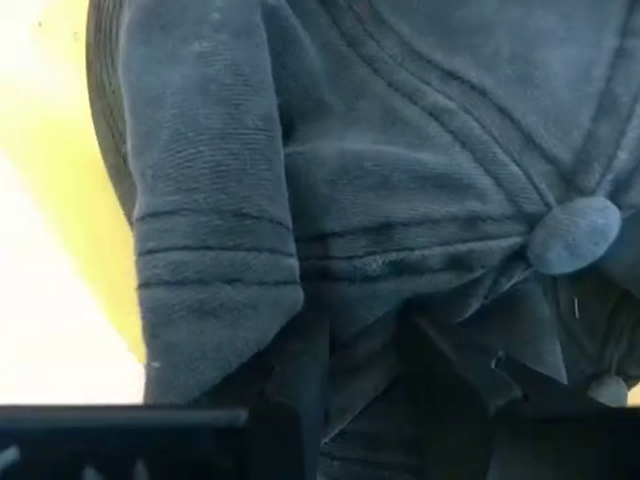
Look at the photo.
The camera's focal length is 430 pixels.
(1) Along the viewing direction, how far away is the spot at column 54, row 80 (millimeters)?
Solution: Somewhere near 160 millimeters.
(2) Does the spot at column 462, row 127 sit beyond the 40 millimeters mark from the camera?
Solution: Yep
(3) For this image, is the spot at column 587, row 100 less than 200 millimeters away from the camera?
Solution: Yep
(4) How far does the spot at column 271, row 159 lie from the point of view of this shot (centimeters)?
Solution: Maybe 8.2 centimeters.
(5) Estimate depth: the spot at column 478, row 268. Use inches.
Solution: The spot at column 478, row 268 sits about 3.7 inches away.
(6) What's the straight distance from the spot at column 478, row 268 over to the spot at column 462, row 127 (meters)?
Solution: roughly 0.030 meters
